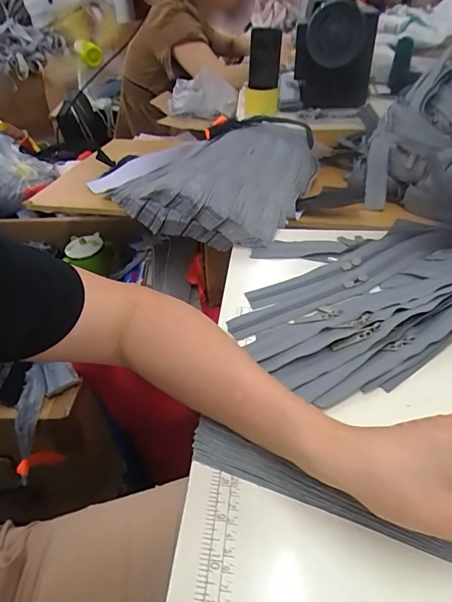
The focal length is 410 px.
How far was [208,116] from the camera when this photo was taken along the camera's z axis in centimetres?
100.4

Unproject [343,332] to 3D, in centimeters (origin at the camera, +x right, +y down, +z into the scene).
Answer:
(12.0, 3.2, 41.7)

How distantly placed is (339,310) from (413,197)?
285mm

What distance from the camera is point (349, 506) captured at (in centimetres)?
29.4

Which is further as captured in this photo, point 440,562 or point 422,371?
point 422,371

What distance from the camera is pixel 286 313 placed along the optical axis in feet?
1.472

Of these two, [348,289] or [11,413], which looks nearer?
[348,289]

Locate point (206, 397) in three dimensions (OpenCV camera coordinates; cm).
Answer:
(-1.5, 7.5, 31.7)

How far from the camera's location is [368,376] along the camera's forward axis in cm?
37.7

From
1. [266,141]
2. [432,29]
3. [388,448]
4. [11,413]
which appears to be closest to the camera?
[388,448]

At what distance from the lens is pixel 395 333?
403mm

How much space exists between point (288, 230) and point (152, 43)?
904mm

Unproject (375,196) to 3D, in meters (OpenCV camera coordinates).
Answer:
(0.240, -0.168, 0.653)

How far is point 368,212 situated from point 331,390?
1.144 feet

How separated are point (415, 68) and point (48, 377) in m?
1.182

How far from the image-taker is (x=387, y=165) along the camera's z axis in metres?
0.641

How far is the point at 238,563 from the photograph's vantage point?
0.277 meters

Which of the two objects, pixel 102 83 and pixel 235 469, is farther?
pixel 102 83

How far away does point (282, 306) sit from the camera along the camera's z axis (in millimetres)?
461

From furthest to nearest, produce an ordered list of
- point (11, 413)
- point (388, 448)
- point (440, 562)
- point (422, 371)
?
point (11, 413) > point (422, 371) > point (440, 562) > point (388, 448)

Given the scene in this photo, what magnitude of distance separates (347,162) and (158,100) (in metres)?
0.585

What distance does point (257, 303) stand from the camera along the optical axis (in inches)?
18.38

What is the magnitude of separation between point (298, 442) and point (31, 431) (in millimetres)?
500
